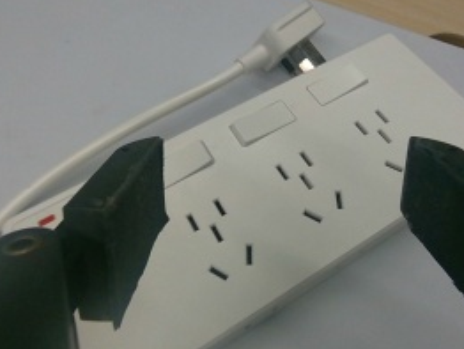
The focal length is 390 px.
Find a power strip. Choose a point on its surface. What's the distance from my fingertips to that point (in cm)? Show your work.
Where the fingertips would meet: at (279, 169), depth: about 11.2 cm
Power strip: at (284, 178), depth: about 16.6 cm
Ahead = object depth - fingertip depth = 16.6 - 11.2 = 5.4 cm
Right of the fingertips: about 0.7 cm
Down from the fingertips: about 0.8 cm
Total distance = sqrt(ahead^2 + right^2 + down^2) = sqrt(5.4^2 + 0.7^2 + 0.8^2) = 5.5 cm
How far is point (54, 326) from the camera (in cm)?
5.1
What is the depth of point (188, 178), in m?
0.167
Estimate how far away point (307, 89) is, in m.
0.190
